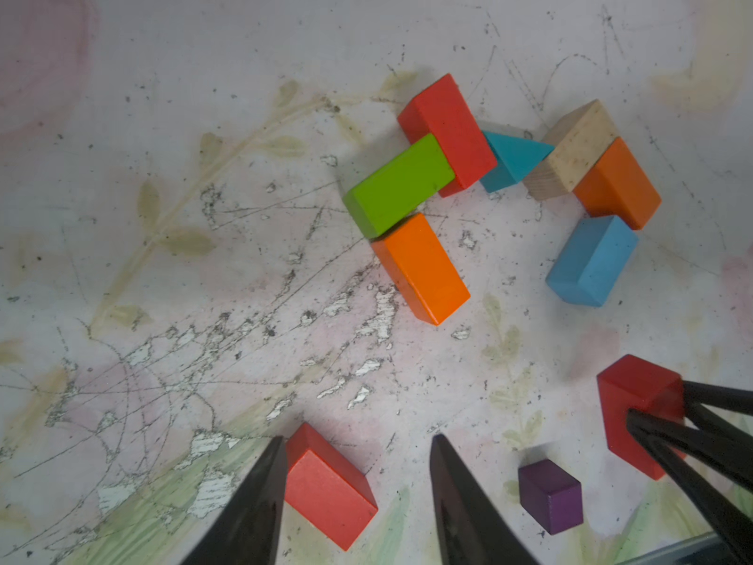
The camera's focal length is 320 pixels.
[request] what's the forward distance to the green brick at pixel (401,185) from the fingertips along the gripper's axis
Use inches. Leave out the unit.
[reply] 4.9
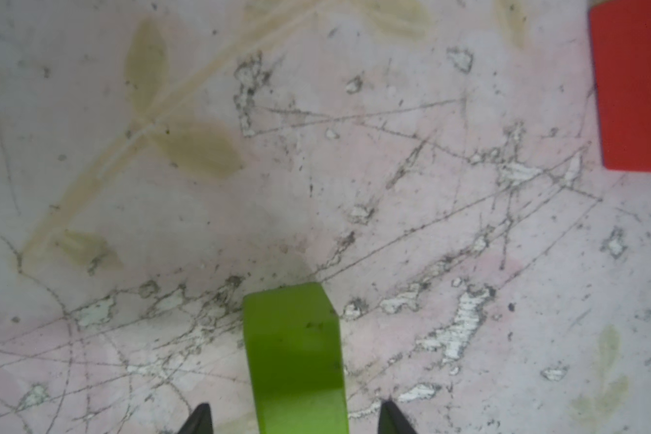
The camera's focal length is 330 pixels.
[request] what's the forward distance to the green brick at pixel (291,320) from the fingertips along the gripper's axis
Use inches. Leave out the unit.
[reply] 0.8
